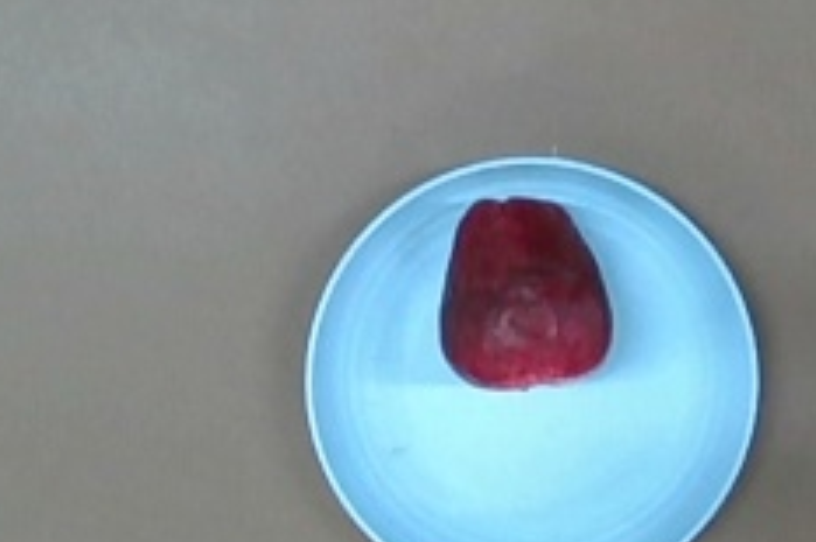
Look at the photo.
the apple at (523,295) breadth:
6 cm
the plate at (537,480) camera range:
62 cm
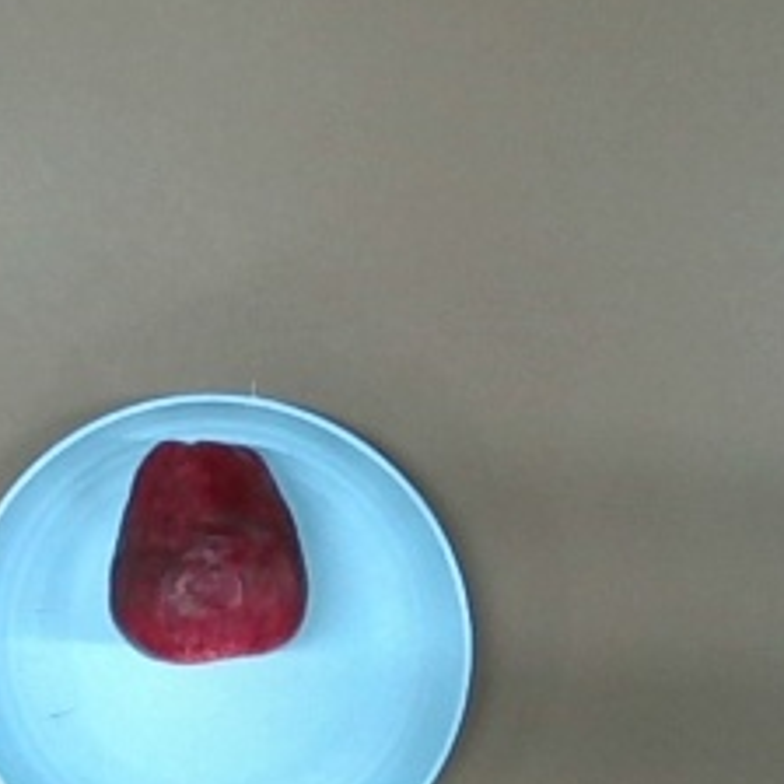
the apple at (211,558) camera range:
46 cm
